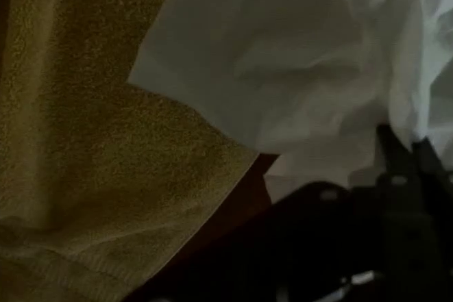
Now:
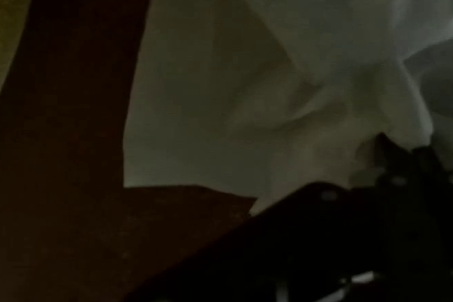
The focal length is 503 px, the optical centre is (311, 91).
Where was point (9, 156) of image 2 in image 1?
[224, 225]
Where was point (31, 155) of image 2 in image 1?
[238, 223]
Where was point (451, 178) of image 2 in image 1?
on the gripper
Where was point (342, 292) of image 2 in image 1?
on the gripper
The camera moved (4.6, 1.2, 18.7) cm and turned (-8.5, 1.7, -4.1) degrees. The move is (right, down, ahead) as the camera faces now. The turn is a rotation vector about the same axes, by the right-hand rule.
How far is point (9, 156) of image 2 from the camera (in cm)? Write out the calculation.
Same point in image 1: (224, 225)
Lens distortion: small
Without the rotation = (224, 225) rotated by (8.5, -1.7, 4.1) degrees = (205, 141)
Shift in x = 205 − 9 = 196 px
Pixels from centre = 205 − 311 = -106 px
Depth = (focal length × move right − pixels from centre × move ahead) / shift = (503 × 4.6 − (-106) × 18.7) / 196 = (2313.8 − (-1982.2)) / 196 = 4296 / 196 = 21.9 cm
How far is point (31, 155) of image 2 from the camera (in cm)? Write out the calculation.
Same point in image 1: (238, 223)
Lens distortion: small
Without the rotation = (238, 223) rotated by (8.5, -1.7, 4.1) degrees = (218, 140)
Shift in x = 218 − 31 = 187 px
Pixels from centre = 218 − 311 = -93 px
Depth = (focal length × move right − pixels from centre × move ahead) / shift = (503 × 4.6 − (-93) × 18.7) / 187 = (2313.8 − (-1739.1)) / 187 = 4052.9 / 187 = 21.7 cm
